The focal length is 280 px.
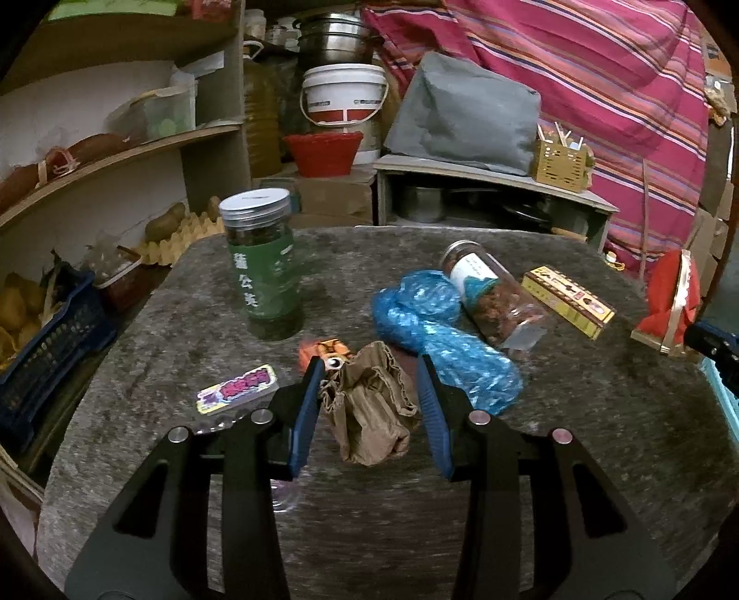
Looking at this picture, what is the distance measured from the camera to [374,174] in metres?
0.769

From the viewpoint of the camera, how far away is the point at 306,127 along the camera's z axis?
0.880 meters

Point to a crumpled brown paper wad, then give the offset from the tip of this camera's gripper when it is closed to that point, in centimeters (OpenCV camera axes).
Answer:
(370, 416), offset (0.0, 1.2, -2.7)

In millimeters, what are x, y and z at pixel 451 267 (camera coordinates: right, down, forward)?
(88, -29, 299)

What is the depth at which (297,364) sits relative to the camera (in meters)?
0.230

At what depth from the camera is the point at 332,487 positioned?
0.144 meters

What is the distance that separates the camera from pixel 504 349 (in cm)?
22.0

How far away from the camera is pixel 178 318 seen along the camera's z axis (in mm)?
269

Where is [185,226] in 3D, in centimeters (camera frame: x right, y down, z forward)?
(-52.1, -19.0, 67.0)

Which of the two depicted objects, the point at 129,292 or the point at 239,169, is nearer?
the point at 129,292

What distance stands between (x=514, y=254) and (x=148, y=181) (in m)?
0.896

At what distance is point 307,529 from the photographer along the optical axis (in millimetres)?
119

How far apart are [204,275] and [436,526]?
0.382 metres

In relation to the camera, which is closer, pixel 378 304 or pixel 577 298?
pixel 378 304

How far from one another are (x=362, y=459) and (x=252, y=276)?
16.5 cm

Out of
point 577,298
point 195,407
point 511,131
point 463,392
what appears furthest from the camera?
point 511,131

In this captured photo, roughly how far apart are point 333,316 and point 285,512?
0.190 m

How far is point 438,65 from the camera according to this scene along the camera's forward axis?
0.656m
